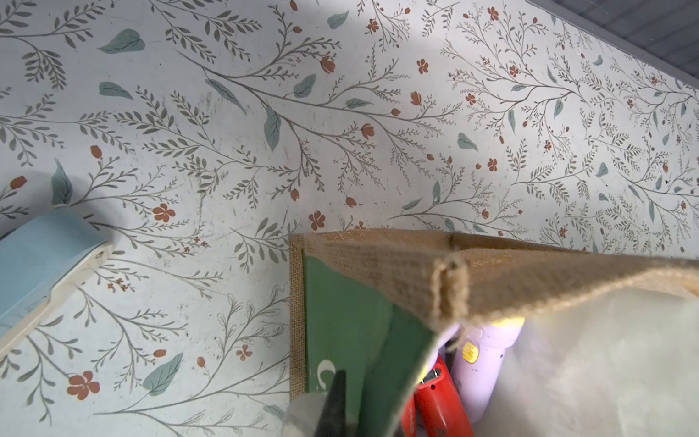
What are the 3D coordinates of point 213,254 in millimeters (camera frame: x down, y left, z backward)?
(29, 117, -270)

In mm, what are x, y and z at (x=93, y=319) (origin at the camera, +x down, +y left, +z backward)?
(71, 194, -239)

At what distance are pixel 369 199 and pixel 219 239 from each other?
150mm

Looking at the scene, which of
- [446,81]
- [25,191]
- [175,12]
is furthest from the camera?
[446,81]

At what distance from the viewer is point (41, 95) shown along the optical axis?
0.237 m

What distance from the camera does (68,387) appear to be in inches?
9.11

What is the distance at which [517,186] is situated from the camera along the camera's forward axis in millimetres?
400

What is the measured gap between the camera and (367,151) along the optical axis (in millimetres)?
328

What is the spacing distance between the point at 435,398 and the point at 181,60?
0.340 m

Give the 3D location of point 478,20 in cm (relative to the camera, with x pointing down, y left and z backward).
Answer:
(-24.7, -17.2, -39.9)

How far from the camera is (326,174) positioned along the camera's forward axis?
31.0 centimetres

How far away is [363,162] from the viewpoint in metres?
0.327

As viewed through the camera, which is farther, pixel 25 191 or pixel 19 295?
pixel 25 191

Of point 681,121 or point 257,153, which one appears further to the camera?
point 681,121

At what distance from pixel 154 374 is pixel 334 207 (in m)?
0.199

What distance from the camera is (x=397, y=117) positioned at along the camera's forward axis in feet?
1.131

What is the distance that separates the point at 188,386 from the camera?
258 mm

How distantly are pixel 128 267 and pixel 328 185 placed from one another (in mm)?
180

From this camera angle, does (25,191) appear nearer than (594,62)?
Yes

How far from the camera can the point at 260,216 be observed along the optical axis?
285mm

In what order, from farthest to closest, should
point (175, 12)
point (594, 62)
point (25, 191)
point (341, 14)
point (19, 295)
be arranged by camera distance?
point (594, 62), point (341, 14), point (175, 12), point (25, 191), point (19, 295)

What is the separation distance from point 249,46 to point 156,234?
7.17 inches

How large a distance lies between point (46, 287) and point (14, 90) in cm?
14.6
